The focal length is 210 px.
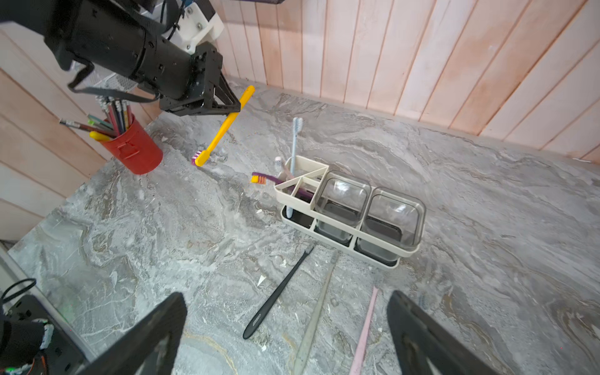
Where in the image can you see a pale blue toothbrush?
(293, 146)

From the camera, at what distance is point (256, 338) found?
34.3 centimetres

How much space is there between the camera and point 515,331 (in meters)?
0.31

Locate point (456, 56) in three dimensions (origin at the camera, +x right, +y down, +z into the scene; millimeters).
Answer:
(353, -252, 438)

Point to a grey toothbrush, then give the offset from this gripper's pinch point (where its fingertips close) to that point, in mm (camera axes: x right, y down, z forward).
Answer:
(314, 312), offset (44, 147, 254)

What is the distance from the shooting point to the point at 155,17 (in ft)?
0.76

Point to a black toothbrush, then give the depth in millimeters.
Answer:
(278, 292), 372 millimeters

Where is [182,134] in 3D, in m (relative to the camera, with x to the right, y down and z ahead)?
(-0.324, -0.145, 0.643)

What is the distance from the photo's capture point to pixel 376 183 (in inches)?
18.66

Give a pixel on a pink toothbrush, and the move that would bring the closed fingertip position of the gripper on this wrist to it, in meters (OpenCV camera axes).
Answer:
(365,330), offset (0.122, 0.162, 0.232)

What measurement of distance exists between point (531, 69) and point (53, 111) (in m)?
1.06

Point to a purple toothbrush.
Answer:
(276, 179)

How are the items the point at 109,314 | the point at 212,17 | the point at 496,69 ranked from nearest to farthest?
the point at 212,17 → the point at 109,314 → the point at 496,69

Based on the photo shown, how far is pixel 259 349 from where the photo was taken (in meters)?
0.34

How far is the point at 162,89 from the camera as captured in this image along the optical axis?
25.0cm

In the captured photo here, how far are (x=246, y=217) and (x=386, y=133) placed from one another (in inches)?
16.09

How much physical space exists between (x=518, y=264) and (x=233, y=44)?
891 mm

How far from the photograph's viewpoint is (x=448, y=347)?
0.06 metres

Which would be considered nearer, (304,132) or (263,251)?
(263,251)

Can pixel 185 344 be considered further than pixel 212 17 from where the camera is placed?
Yes

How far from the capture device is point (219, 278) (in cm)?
40.0

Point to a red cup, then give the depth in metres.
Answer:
(133,148), 0.510 metres

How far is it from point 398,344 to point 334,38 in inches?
24.32
